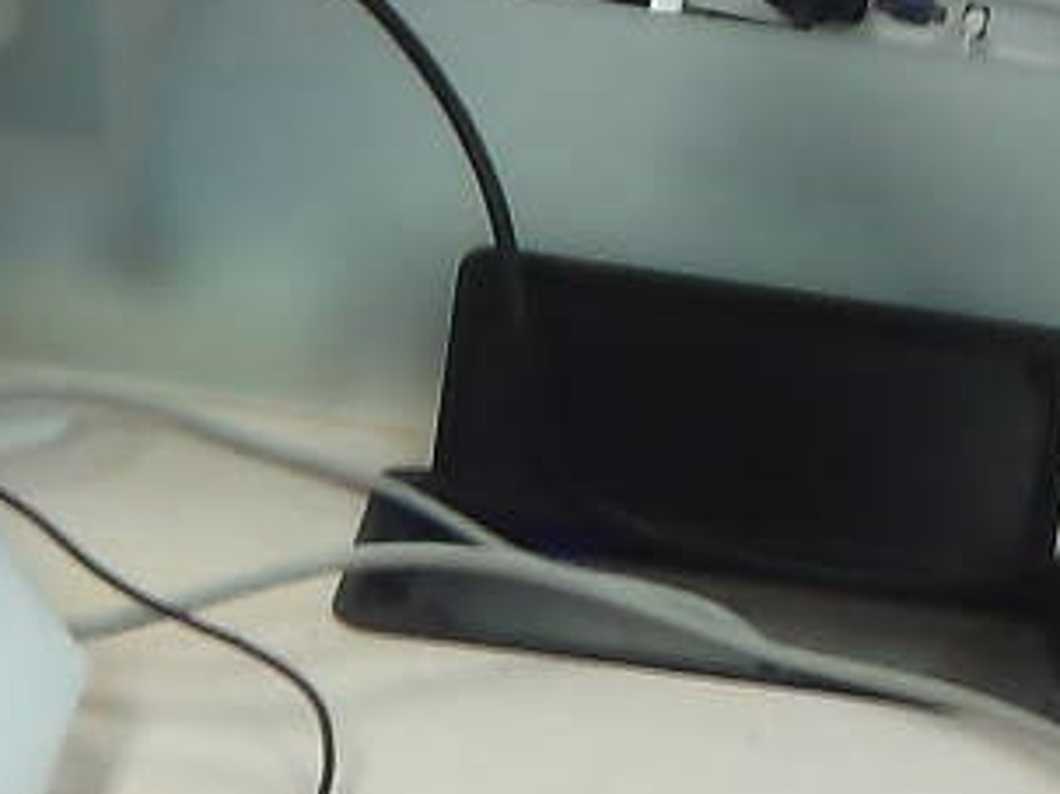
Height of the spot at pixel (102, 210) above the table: 6.6cm.
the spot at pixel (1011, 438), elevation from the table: 4.1cm.
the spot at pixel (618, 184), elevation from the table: 10.3cm.
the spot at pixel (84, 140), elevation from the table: 9.1cm.
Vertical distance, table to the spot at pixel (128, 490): 0.0cm.
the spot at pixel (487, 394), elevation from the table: 3.3cm.
